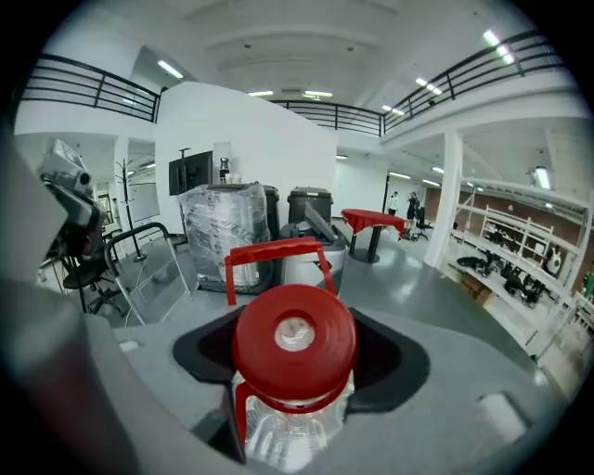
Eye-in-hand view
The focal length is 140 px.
Camera distance of point (x=171, y=266) in m? Number only.
0.83

Need depth of point (x=415, y=243) from the camera. Use m. Number only.
3.84

Kindly provide the distance between point (x=171, y=266) and point (x=372, y=122). Use m. Number only.
5.41

